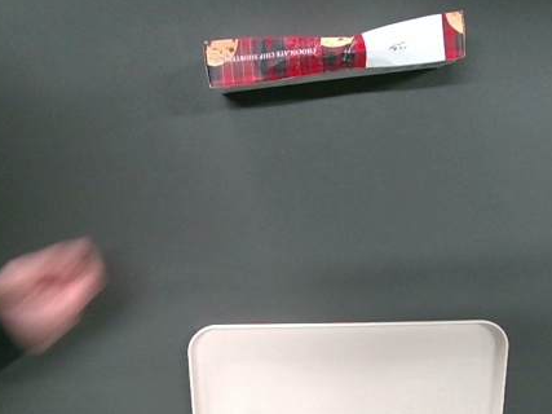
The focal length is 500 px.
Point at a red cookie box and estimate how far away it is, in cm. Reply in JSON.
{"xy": [332, 49], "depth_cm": 44.9}
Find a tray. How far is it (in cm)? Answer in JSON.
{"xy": [266, 391], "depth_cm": 58.2}
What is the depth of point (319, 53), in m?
0.45
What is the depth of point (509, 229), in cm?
53.6
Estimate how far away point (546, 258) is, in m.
0.54
